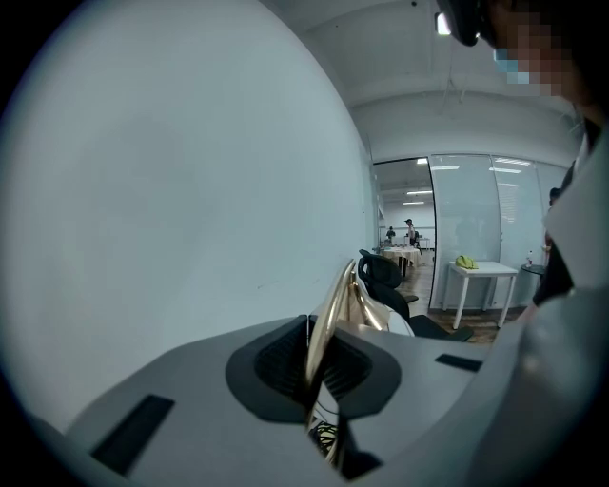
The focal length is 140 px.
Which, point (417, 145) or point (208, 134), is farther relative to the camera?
point (417, 145)

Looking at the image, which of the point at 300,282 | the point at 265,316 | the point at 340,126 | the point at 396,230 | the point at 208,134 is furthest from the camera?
the point at 396,230

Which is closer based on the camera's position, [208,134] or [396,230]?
[208,134]

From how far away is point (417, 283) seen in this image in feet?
9.160

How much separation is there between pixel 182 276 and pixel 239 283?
4.55 inches

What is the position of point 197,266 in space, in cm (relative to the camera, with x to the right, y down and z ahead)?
(-18.4, 3.9, 20.9)

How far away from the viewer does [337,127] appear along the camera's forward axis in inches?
33.02

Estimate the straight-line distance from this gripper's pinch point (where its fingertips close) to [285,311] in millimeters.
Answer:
333

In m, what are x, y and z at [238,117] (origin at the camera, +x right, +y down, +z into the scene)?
(-0.156, -0.294, 0.251)

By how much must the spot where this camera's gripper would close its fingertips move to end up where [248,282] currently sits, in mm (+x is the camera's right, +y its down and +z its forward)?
(-134, 34, 190)

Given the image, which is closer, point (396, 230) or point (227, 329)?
point (227, 329)

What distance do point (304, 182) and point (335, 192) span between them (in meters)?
0.308

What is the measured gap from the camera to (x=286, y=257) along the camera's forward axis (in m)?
0.413

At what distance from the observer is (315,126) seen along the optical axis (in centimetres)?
56.7

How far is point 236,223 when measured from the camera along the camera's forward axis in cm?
27.5

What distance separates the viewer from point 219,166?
0.234m

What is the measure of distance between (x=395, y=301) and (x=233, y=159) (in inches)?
29.95

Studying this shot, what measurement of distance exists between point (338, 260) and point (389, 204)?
4693 millimetres

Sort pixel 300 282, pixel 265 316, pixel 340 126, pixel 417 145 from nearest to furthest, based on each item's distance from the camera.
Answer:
pixel 265 316
pixel 300 282
pixel 340 126
pixel 417 145

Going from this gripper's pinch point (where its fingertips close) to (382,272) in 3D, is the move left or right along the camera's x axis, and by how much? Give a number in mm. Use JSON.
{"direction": "right", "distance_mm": 374}

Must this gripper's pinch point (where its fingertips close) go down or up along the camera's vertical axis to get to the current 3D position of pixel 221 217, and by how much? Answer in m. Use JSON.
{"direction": "up", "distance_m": 0.103}

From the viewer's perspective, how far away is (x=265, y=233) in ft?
1.119

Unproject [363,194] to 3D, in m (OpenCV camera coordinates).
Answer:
(0.622, -0.536, 1.451)

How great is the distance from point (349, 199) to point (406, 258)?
9.197ft

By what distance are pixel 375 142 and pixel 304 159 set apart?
7.959 ft

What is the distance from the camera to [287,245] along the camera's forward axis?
0.415 metres

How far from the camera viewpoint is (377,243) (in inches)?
75.05
